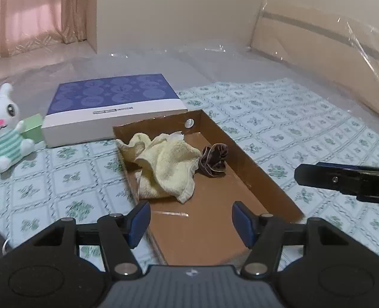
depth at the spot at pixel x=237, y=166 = 44.1 cm
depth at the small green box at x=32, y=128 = 43.8 cm
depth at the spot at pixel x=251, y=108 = 68.7 cm
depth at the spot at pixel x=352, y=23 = 90.7 cm
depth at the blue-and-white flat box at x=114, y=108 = 50.7 cm
